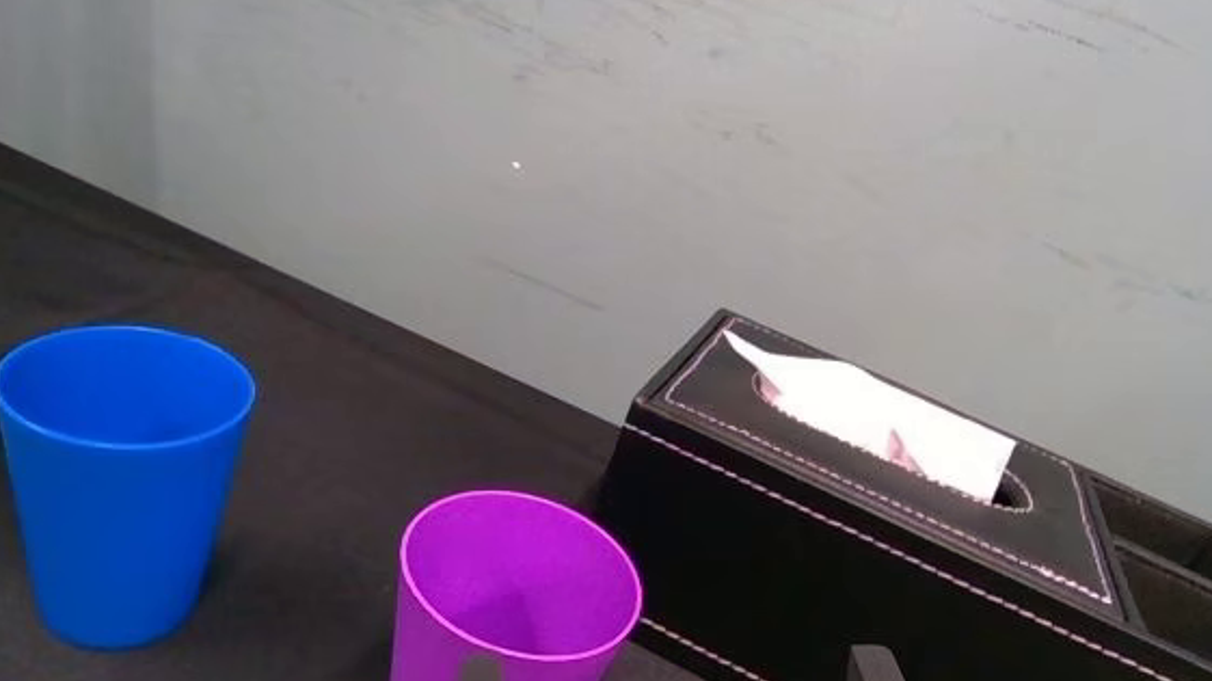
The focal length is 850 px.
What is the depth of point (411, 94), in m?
0.72
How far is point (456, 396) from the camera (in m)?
0.44
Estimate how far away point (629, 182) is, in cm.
68.2
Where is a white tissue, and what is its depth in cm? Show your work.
Location: (837, 398)
Edges: (746, 359), (1004, 471)
Span in pixels = √((1004 - 746)² + (471 - 359)²) = 281 px
Physical span ≈ 10.4 cm
Depth = focal length · physical span / span in pixels = 850 · 10.4 / 281 = 31.5 cm
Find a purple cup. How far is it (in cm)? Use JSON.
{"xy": [515, 580], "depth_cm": 25.7}
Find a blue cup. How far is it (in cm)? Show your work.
Location: (122, 418)
Edges: (111, 327), (172, 630)
Span in pixels = √((172 - 111)² + (630 - 327)²) = 309 px
Physical span ≈ 9.4 cm
Depth = focal length · physical span / span in pixels = 850 · 9.4 / 309 = 25.9 cm
